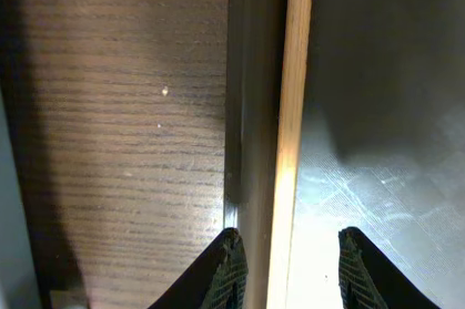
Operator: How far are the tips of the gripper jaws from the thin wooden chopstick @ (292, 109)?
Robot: 1.5 in
